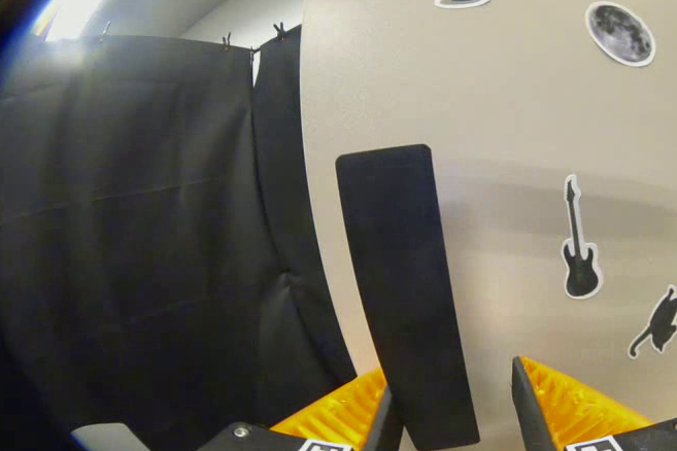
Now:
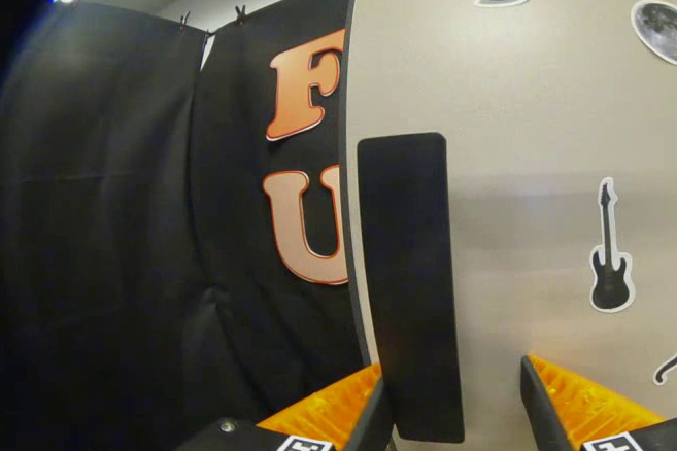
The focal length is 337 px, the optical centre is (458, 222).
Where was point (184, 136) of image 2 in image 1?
[248, 141]
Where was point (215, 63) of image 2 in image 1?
[266, 77]
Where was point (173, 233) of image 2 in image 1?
[246, 229]
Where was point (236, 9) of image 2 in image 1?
[274, 27]
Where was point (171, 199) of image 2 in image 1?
[241, 199]
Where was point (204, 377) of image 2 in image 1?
[276, 359]
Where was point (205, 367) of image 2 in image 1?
[278, 349]
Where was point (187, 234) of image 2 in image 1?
[259, 229]
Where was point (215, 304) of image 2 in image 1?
[289, 291]
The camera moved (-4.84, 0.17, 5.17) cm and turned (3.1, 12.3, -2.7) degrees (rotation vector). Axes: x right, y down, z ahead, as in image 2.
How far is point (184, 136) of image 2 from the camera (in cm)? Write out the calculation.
Same point in image 1: (248, 141)
Lens distortion: too large to triangulate
Depth: about 79.3 cm
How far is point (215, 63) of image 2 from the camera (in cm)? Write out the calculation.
Same point in image 1: (266, 77)
Lens distortion: too large to triangulate
Depth: about 82.4 cm
